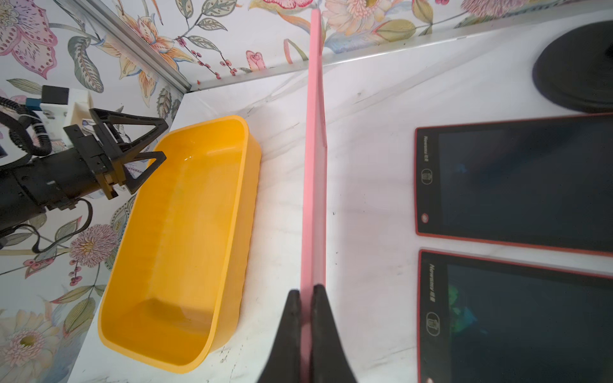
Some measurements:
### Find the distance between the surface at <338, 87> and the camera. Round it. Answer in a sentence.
Relative to the camera, the surface at <338, 87> sits at a depth of 16 inches.

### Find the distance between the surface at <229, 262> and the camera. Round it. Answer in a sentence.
Relative to the camera, the surface at <229, 262> sits at a depth of 11 inches.

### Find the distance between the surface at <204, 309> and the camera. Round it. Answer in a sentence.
Relative to the camera, the surface at <204, 309> sits at a depth of 14 inches.

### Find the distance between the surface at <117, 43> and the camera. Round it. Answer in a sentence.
Relative to the camera, the surface at <117, 43> sits at a depth of 20 inches.

